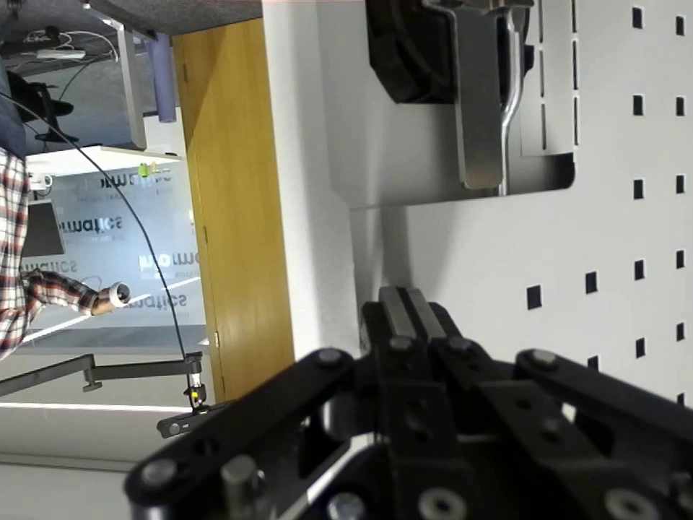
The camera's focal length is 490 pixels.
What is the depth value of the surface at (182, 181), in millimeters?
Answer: The estimated depth of the surface at (182, 181) from the camera is 3371 mm.
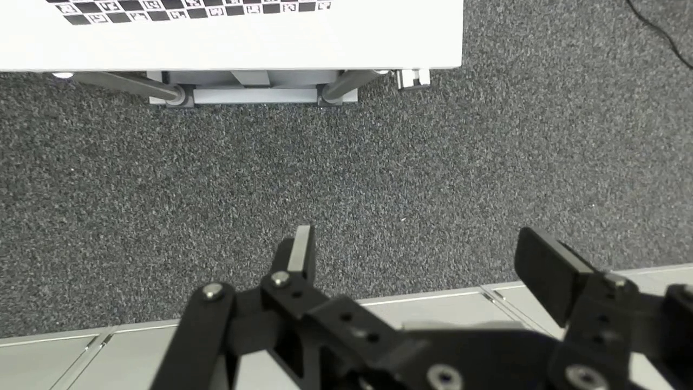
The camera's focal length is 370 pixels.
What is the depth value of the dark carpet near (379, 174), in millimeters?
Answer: The estimated depth of the dark carpet near (379, 174) from the camera is 1279 mm.
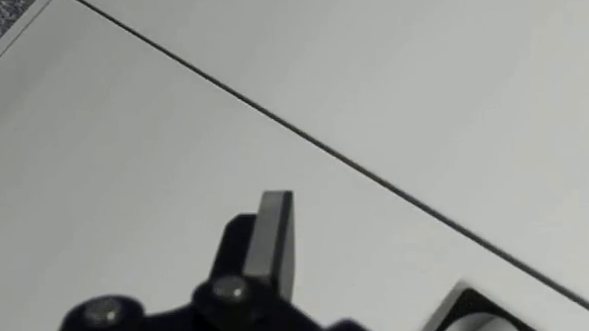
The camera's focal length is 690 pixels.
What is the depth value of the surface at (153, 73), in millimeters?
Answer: The estimated depth of the surface at (153, 73) from the camera is 886 mm.
